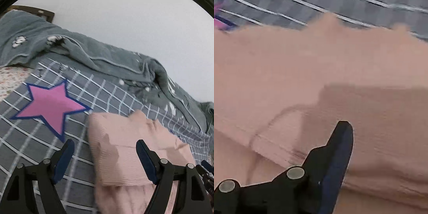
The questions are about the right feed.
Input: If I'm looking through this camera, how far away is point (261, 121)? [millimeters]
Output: 205 millimeters
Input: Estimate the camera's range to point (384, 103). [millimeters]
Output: 225 millimeters
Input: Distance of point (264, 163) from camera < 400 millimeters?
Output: Yes
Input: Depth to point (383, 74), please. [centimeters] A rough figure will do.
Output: 25 centimeters
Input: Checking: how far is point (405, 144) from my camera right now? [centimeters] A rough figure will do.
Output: 18 centimeters
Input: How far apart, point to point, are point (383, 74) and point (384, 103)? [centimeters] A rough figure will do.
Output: 4 centimeters
